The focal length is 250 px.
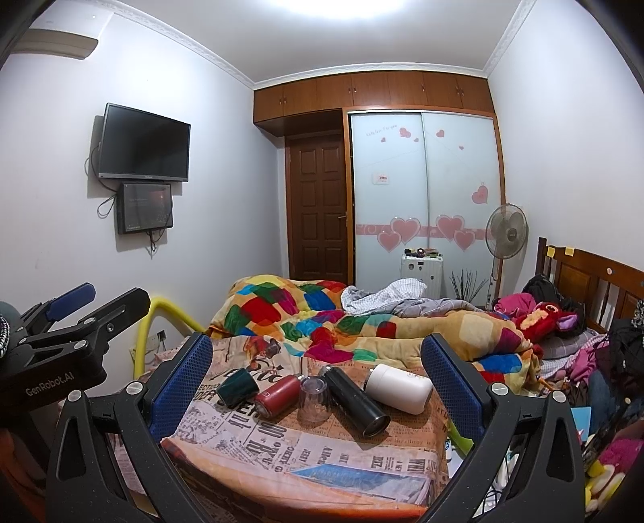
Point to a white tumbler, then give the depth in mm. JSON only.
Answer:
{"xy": [398, 386], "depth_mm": 435}

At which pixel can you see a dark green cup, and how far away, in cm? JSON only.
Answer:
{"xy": [238, 385], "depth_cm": 49.4}

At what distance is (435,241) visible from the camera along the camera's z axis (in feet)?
6.855

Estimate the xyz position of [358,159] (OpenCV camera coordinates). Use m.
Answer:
(0.419, -1.000, 2.173)

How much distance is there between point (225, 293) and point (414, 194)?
6.311ft

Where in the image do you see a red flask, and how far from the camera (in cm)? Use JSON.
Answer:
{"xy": [278, 396], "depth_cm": 46.1}

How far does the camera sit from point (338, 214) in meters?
2.939

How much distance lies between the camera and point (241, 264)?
2.370 m

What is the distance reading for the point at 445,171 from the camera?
1926 mm

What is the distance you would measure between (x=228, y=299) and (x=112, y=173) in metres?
0.941

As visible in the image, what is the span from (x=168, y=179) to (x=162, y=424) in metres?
1.646

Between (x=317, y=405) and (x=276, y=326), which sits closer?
(x=317, y=405)

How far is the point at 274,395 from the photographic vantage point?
0.458m

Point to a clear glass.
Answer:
[315, 398]

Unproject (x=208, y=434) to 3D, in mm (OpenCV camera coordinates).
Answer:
(-219, 349, 396)

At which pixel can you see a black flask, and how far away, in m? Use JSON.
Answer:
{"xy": [354, 399], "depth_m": 0.430}

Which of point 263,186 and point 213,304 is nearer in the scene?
point 213,304

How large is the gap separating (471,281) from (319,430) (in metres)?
2.173

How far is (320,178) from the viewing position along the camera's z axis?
291.8 cm

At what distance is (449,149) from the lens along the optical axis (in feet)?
6.106

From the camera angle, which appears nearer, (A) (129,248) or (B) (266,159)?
(A) (129,248)

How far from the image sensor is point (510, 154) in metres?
1.519
